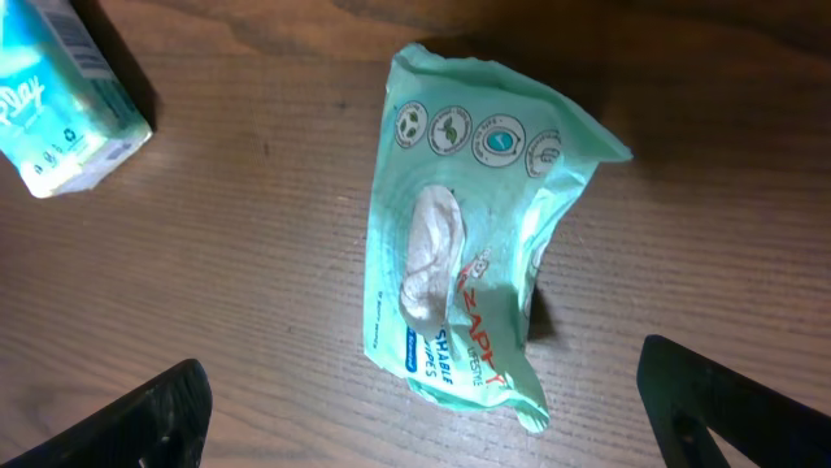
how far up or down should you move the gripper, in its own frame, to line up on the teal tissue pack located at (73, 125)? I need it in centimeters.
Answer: Up by 4.2 cm.
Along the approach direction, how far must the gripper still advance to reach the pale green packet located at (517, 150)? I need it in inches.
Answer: 1.5 in.
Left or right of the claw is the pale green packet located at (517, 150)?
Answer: Right.
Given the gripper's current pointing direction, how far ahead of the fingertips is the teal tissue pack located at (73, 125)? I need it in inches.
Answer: 3.6 in.
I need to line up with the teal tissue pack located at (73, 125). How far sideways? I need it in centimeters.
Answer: Left by 13.1 cm.
